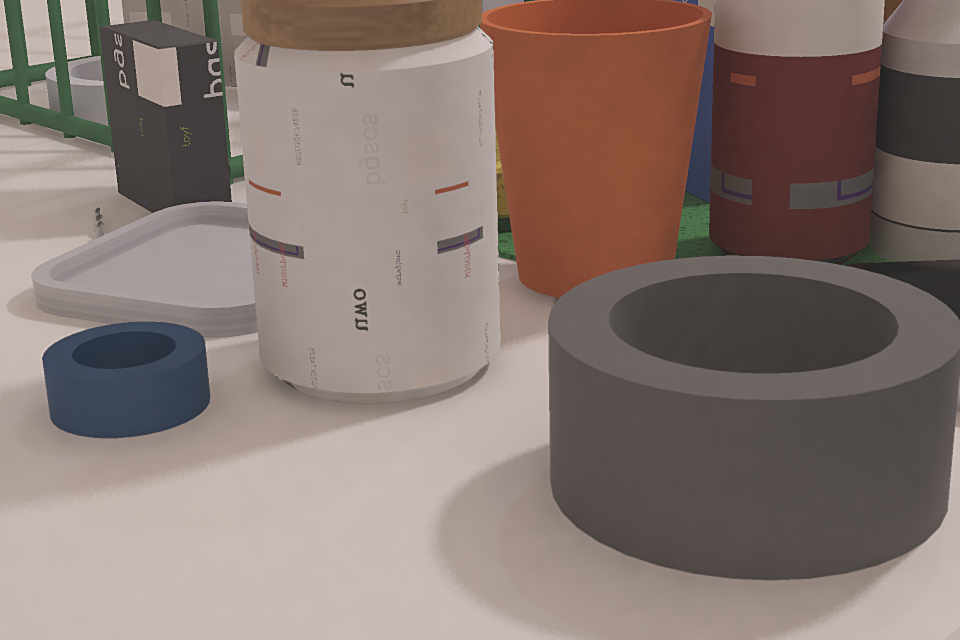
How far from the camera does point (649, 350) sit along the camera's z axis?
442 millimetres

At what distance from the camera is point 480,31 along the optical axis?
0.475 metres

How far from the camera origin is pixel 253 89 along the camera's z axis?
0.457 m

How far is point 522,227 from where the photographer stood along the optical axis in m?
0.562

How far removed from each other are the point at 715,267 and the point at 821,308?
33 mm

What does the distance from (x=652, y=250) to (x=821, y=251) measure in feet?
0.224

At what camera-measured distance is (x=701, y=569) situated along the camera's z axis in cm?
37.7

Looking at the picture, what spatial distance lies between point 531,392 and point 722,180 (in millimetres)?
145

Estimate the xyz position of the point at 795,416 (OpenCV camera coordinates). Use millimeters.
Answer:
(74, 23, 359)

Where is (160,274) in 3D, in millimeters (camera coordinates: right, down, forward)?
(-125, -18, 599)

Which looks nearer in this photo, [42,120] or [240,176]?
[240,176]

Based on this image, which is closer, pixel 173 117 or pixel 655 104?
pixel 655 104

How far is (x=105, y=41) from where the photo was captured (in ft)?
2.270

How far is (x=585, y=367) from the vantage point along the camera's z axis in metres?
0.382

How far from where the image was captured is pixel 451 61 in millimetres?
450

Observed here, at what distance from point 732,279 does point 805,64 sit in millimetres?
140

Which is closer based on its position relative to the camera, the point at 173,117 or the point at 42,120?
the point at 173,117
